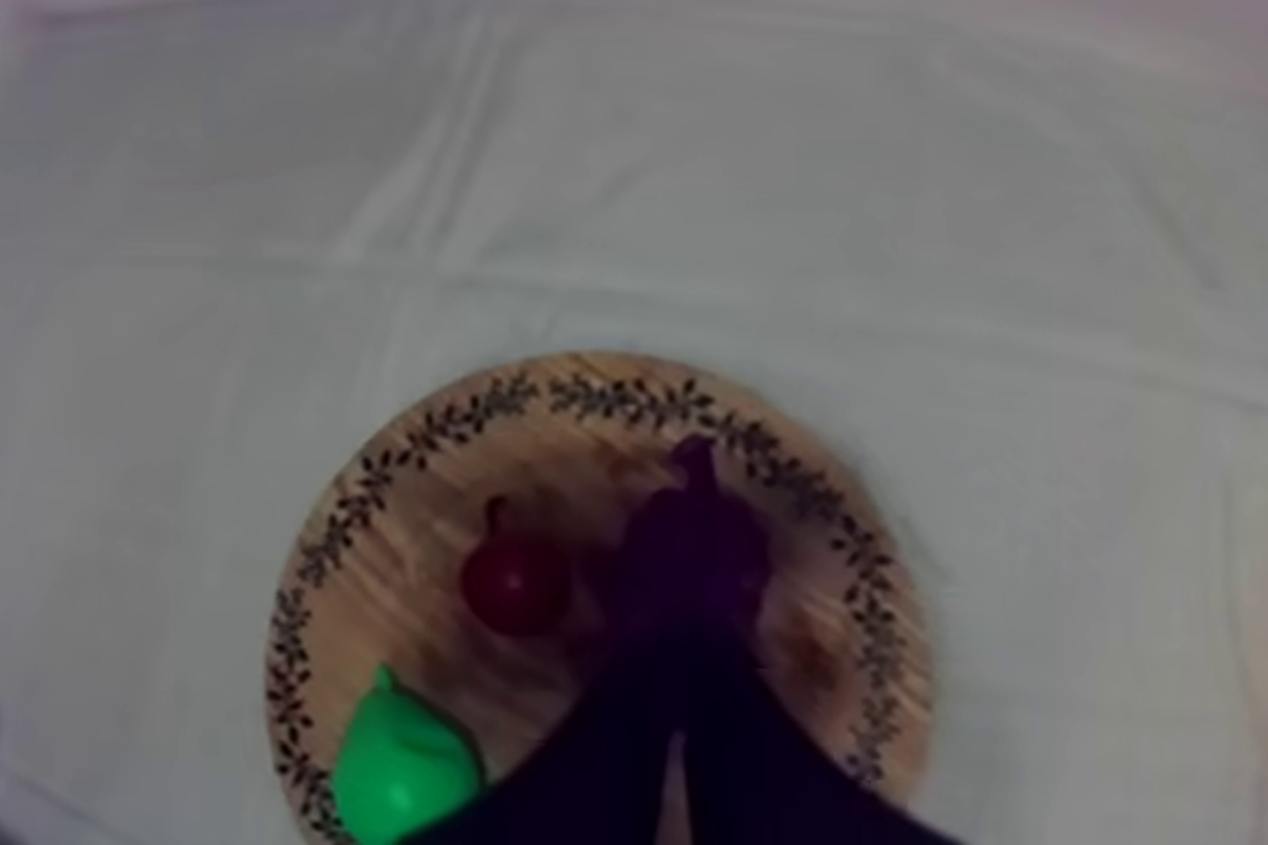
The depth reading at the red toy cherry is 360 millimetres.
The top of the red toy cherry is 43 millimetres above the table.
